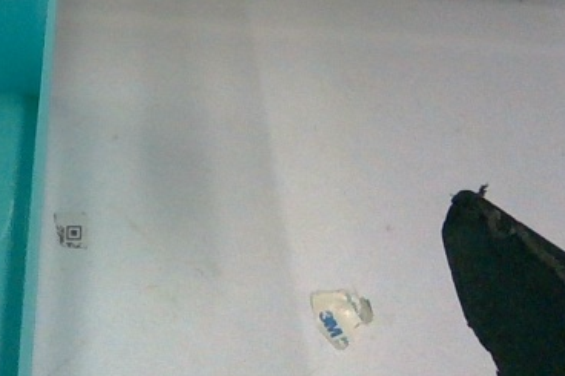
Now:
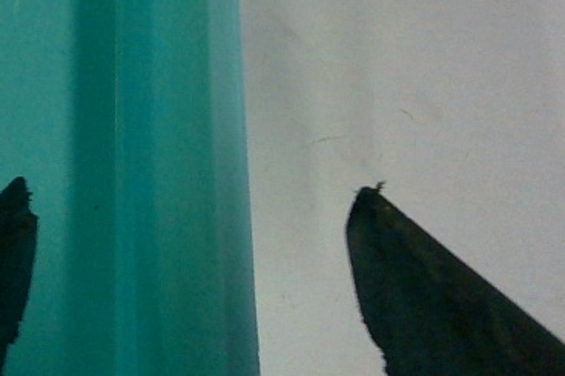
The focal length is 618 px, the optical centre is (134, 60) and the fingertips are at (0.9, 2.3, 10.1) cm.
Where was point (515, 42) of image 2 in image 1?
[265, 228]
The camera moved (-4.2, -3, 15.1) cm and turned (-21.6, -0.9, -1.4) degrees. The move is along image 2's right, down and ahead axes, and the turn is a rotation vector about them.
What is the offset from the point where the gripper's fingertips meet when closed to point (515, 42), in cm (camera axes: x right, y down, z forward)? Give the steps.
In image 1: (265, 228)
Lens distortion: small
Corrected for the turn = (265, 228) rotated by (21.6, 0.9, 1.4) degrees = (270, -6)
Disparity in x = 270 − 515 = -245 px
Pixels from centre = 270 − 134 = 136 px
Depth = (focal length × move right − pixels from centre × move ahead) ÷ disparity = (618 × (-4.2) − 136 × 15.1) ÷ (-245) = (-2595.6 − 2053.6) ÷ (-245) = -4649.2 ÷ (-245) = 19.0 cm
Right of the camera = (x − centre x) × depth ÷ focal length = (515 − 134) × 19.0 ÷ 618 = 11.7 cm
Down from the camera = (y − centre y) × depth ÷ focal length = (42 − 60) × 19.0 ÷ 618 = -0.6 cm
Offset = (right, down, depth) − fingertips = (11.7, -0.6, 19.0) − (0.9, 2.3, 10.1) = (10.8, -2.9, 8.9) cm
Between the fingers? no
